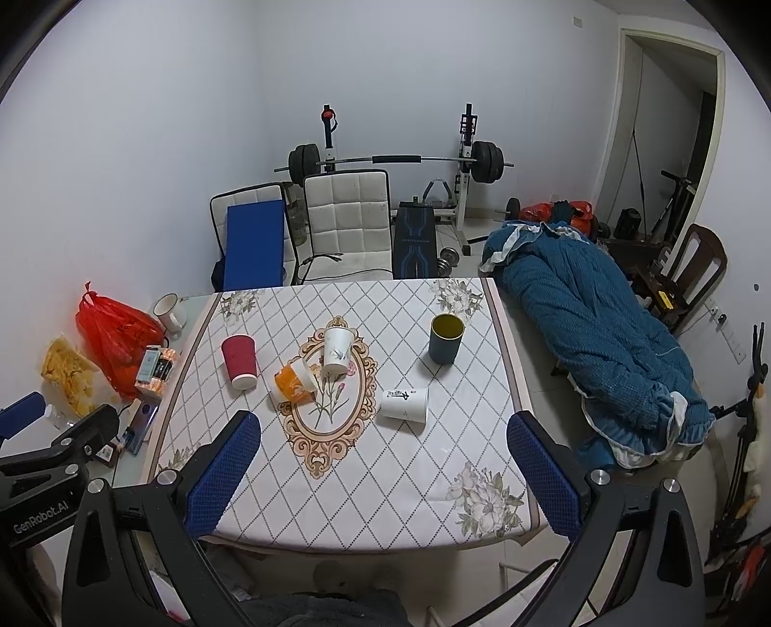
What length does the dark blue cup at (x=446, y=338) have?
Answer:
117 millimetres, roughly.
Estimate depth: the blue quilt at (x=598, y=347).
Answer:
That's 1016 millimetres.
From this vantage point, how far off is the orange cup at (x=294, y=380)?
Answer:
571 millimetres or so.
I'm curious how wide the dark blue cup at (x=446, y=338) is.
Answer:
65 millimetres wide.
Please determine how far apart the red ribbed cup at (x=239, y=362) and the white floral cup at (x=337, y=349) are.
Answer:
I'd say 226 millimetres.
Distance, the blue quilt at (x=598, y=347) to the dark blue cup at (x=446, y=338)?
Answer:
roughly 862 millimetres
